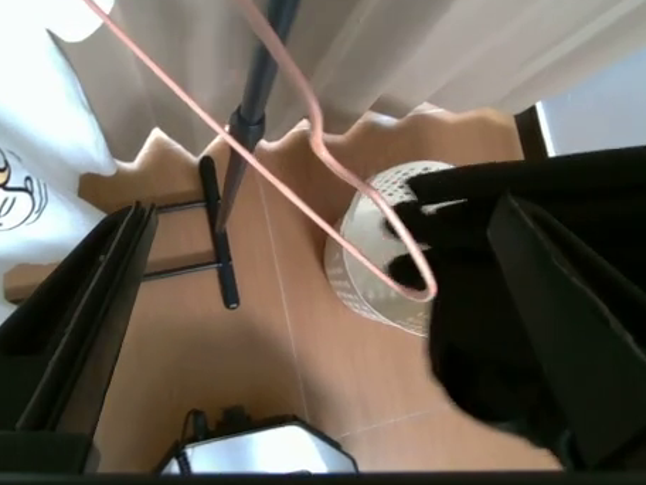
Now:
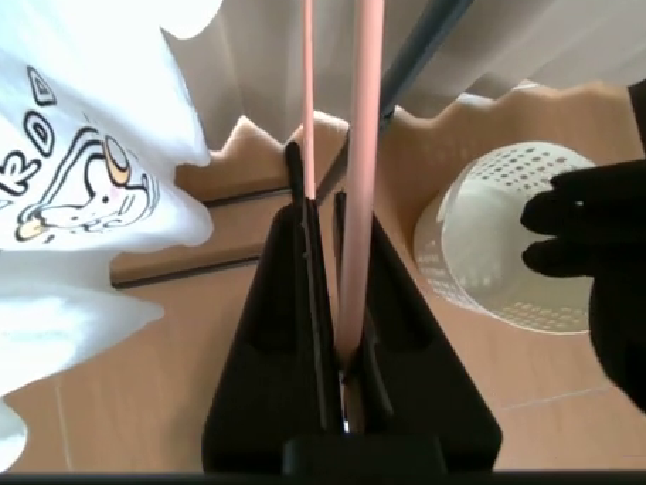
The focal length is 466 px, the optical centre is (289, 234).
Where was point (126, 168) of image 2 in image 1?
[5, 168]
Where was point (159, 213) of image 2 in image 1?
[48, 218]
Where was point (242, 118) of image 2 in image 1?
[156, 130]
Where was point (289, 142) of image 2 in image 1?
[203, 156]
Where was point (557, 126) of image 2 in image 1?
[454, 148]
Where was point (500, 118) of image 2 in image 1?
[406, 138]
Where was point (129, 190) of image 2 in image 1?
[8, 192]
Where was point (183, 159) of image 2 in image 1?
[85, 167]
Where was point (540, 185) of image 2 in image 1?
hidden
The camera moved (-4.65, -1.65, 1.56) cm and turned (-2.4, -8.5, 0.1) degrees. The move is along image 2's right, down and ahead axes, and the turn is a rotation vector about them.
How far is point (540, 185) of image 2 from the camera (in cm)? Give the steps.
In image 1: hidden, so can't triangulate
Depth by eye ≈ 108.9 cm
